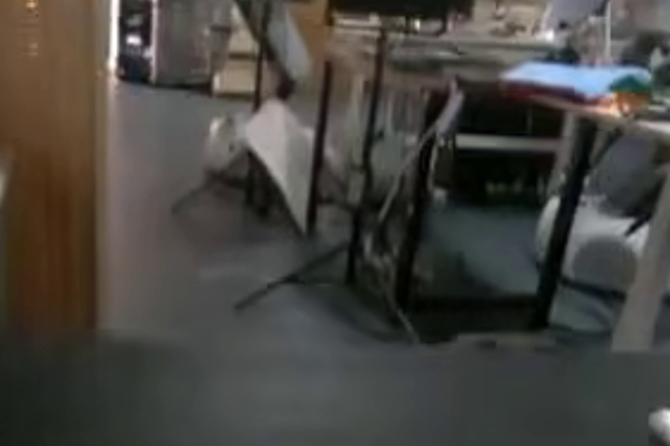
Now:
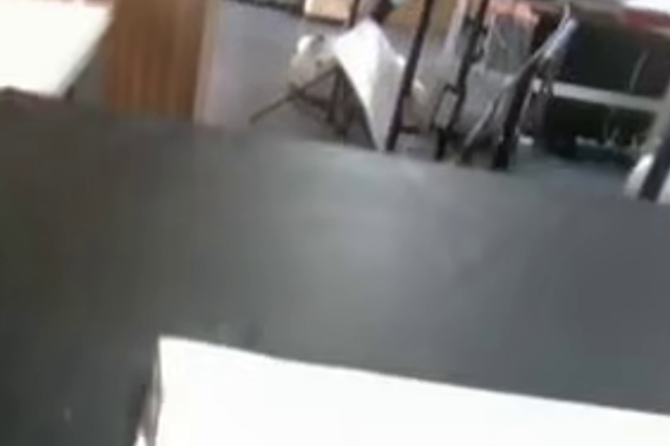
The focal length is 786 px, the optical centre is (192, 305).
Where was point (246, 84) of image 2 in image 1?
[163, 175]
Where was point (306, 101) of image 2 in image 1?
[224, 183]
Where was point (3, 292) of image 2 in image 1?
out of view
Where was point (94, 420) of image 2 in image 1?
out of view
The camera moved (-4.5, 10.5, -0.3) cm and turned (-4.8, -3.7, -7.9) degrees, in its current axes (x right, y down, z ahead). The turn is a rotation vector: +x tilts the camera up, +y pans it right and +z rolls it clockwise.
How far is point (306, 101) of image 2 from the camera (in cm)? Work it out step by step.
Same point in image 1: (224, 183)
Lens distortion: small
Corrected for the turn = (224, 183) rotated by (4.8, 3.7, 7.9) degrees = (297, 123)
Shift in y = 123 - 101 = 22 px
Pixels from centre = 123 - 305 = -182 px
Depth = (focal length * move down - pixels from centre * move ahead) / shift = (786 * 10.5 - (-182) * (-0.3)) / 22 = (8253 - 54.6) / 22 = 8198.4 / 22 = 372.7 cm
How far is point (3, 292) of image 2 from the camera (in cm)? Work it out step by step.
Same point in image 1: out of view, so can't triangulate
Depth by eye: about 34.7 cm
